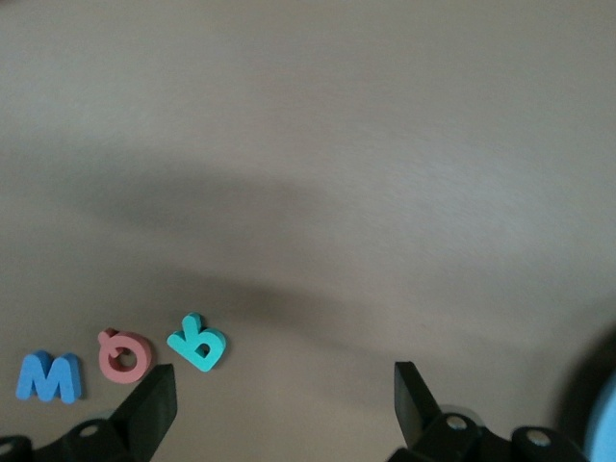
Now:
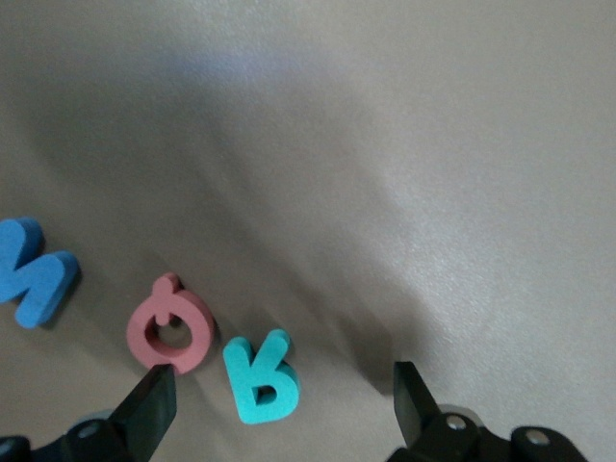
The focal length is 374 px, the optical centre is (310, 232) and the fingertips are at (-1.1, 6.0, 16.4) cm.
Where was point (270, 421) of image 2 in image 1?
[216, 361]
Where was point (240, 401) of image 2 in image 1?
[195, 362]
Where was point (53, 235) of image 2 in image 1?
[54, 349]
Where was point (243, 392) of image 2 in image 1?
[192, 356]
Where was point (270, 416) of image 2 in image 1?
[214, 358]
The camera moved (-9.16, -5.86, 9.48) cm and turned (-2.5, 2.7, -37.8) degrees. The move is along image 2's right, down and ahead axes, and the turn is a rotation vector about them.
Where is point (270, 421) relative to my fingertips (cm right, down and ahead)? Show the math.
Match in image 1: (216, 361)
Lens distortion: small
Without the rotation = (216, 361) rotated by (2.5, -2.7, 37.8) degrees = (144, 256)
Parallax in y = 256 - 421 = -165 px
Pixels from centre = 256 - 232 = 24 px
Depth = (focal length * move down - pixels from centre * move ahead) / parallax = (374 * (-5.86) - 24 * 9.48) / (-165) = (-2191.64 - 227.52) / (-165) = -2419.16 / (-165) = 14.7 cm
Right of the camera = (x - centre x) * depth / focal length = (270 - 310) * 14.7 / 374 = -1.6 cm
Down from the camera = (y - centre y) * depth / focal length = (421 - 232) * 14.7 / 374 = 7.4 cm
Offset = (right, down, depth) - fingertips = (-1.6, 7.4, 14.7) - (-1.1, 6.0, 16.4) = (-0.5, 1.4, -1.7) cm
Would the fingertips close on that exact spot? maybe
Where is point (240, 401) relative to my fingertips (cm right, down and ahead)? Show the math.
Match in image 1: (195, 362)
Lens distortion: small
Without the rotation = (195, 362) rotated by (2.5, -2.7, 37.8) degrees = (126, 244)
Parallax in y = 244 - 401 = -157 px
Pixels from centre = 244 - 232 = 12 px
Depth = (focal length * move down - pixels from centre * move ahead) / parallax = (374 * (-5.86) - 12 * 9.48) / (-157) = (-2191.64 - 113.76) / (-157) = -2305.4 / (-157) = 14.7 cm
Right of the camera = (x - centre x) * depth / focal length = (240 - 310) * 14.7 / 374 = -2.8 cm
Down from the camera = (y - centre y) * depth / focal length = (401 - 232) * 14.7 / 374 = 6.6 cm
Offset = (right, down, depth) - fingertips = (-2.8, 6.6, 14.7) - (-1.1, 6.0, 16.4) = (-1.7, 0.6, -1.7) cm
Would the fingertips close on that exact spot? yes
